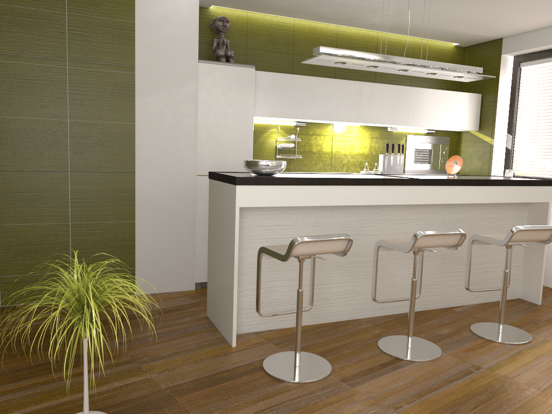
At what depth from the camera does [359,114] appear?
507 centimetres

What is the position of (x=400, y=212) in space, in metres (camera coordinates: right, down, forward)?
(1.01, 0.04, 3.85)

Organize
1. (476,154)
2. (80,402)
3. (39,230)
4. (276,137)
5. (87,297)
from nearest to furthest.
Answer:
(87,297) < (80,402) < (39,230) < (276,137) < (476,154)

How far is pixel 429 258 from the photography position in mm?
4030

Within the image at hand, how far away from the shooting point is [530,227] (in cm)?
325

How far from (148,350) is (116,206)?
4.80 ft

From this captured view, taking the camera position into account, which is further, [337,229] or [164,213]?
[164,213]

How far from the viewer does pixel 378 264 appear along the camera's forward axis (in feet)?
12.6

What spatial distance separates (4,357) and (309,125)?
3558 millimetres

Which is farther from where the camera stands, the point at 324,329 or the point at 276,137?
the point at 276,137

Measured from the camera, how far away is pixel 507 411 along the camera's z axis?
8.16 feet

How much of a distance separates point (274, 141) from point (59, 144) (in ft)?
7.00

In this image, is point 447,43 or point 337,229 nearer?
point 337,229

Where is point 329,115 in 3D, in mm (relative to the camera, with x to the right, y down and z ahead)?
(553, -943, 4931)

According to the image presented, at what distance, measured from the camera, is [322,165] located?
5342mm

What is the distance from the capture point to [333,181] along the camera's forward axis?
10.9 feet

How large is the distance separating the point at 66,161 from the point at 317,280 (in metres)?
2.24

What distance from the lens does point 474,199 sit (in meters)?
3.88

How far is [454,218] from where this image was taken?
4.09 meters

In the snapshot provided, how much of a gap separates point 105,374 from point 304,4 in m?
3.52

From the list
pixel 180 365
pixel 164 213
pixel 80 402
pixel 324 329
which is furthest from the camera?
pixel 164 213

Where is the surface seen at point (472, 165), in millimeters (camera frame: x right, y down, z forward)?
(2411, -506, 5867)

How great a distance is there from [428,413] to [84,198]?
303cm
